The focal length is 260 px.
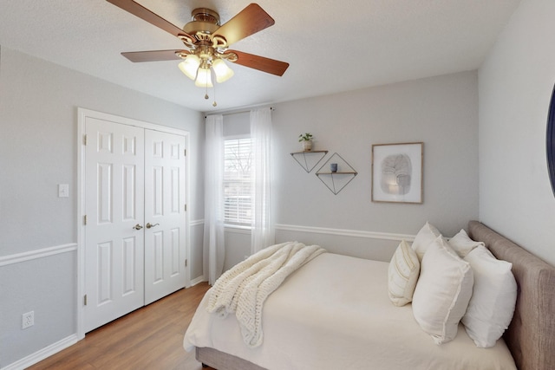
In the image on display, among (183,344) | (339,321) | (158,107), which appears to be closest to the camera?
(339,321)

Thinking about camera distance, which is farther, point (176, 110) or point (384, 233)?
point (176, 110)

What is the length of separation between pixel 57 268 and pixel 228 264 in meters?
2.02

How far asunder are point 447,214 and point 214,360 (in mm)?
2504

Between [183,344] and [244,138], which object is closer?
[183,344]

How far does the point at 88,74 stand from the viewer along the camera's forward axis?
101 inches

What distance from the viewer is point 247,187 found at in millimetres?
3709

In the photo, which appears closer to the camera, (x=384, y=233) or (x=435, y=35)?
(x=435, y=35)

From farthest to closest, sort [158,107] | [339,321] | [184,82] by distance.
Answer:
[158,107], [184,82], [339,321]

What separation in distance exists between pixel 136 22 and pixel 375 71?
205cm

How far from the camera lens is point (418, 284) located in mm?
1642

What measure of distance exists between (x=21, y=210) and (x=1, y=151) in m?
0.50

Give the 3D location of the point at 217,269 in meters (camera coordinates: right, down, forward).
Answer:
(-0.90, 1.27, 3.83)

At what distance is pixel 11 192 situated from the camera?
6.82 feet

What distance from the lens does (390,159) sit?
110 inches

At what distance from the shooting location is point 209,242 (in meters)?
3.86

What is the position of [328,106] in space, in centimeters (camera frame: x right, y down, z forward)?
(62, -97, 316)

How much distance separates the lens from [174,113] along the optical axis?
3.51 m

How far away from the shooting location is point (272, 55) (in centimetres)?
215

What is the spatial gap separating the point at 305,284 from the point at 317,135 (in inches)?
73.2

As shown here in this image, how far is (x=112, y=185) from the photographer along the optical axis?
2793 mm

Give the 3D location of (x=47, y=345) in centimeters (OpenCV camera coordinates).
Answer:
(-202, 141, 226)

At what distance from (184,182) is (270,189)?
1254 millimetres
